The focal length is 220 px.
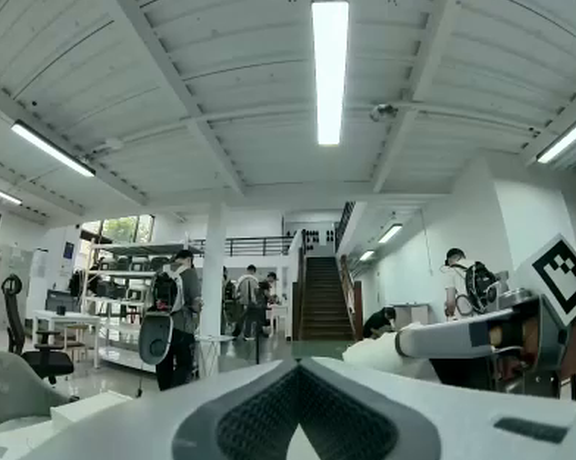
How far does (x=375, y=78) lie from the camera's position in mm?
1745

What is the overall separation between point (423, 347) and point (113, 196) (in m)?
5.003

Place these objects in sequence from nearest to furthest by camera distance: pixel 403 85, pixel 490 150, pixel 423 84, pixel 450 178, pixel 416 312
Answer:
pixel 423 84 → pixel 403 85 → pixel 490 150 → pixel 450 178 → pixel 416 312

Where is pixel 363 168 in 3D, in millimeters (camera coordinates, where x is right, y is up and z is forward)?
(1102, 918, 3138)

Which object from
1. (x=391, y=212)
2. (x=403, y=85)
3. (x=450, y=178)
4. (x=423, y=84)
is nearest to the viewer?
(x=423, y=84)

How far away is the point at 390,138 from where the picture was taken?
2.360m

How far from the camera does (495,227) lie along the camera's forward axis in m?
2.203

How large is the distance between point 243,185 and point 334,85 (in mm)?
2354

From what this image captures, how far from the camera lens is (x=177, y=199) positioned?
375.4 cm

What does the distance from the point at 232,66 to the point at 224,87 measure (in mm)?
247

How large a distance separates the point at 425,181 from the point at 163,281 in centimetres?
388.9

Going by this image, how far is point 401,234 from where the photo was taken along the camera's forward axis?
16.526 ft

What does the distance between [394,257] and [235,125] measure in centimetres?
477.8

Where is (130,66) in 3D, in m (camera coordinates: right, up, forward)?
(-1.392, 1.478, 1.519)

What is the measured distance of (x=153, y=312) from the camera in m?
1.758

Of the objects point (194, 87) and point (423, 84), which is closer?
point (423, 84)

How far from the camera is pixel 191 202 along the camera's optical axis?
3.687 metres

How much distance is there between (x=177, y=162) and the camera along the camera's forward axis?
2.967m

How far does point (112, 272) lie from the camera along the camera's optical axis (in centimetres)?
289.8

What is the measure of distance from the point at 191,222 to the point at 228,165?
3956 millimetres

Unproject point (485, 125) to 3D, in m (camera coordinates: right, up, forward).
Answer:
(2.312, 1.291, 2.002)

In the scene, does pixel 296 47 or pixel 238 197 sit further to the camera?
pixel 238 197

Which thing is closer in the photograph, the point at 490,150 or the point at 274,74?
the point at 274,74
